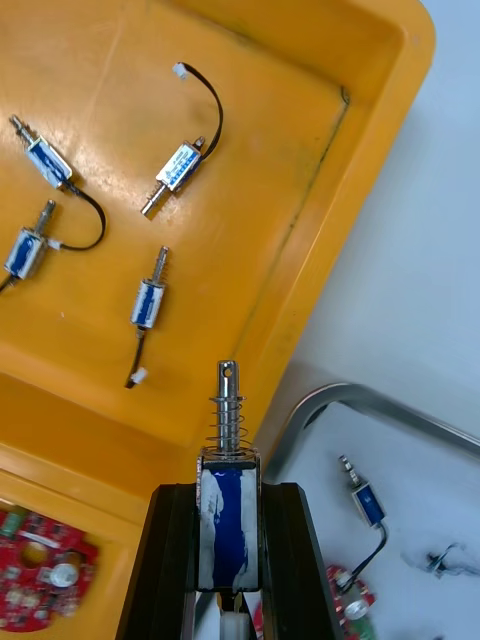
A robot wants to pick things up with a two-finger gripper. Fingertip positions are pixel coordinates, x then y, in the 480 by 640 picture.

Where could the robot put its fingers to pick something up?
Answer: [[148, 166], [192, 202]]

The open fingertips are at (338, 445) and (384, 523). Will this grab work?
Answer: Yes

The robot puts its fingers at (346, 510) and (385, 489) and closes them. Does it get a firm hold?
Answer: Yes

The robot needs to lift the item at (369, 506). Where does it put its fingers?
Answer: [[335, 498], [379, 473]]

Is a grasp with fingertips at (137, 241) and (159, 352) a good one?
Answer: No

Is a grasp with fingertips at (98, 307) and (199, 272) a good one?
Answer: Yes

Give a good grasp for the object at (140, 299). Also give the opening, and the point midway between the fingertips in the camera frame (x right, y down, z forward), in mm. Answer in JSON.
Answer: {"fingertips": [[128, 277], [181, 295]], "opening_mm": 37, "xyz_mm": [-50, -16, 262]}

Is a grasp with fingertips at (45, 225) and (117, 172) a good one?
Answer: No

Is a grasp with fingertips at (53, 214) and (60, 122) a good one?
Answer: No

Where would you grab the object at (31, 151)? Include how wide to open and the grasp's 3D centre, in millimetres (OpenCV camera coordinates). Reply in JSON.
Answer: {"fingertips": [[26, 191], [80, 140]], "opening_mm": 49, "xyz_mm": [-114, -93, 252]}

